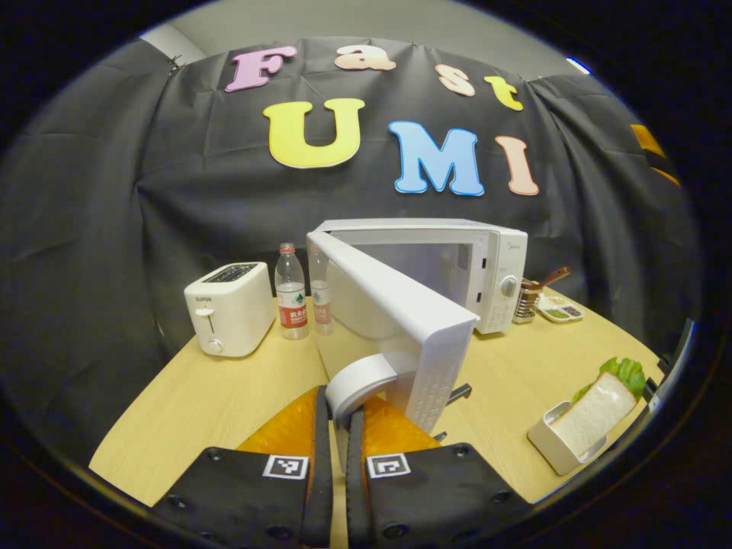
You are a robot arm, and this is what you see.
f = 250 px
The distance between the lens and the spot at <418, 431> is 0.08 m.
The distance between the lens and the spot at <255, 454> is 0.06 m.
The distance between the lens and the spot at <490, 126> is 0.77 m.
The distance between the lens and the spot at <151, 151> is 0.51 m.
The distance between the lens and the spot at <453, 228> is 0.41 m.
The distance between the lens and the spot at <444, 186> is 0.80 m.
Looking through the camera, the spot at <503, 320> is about 0.49 m away.
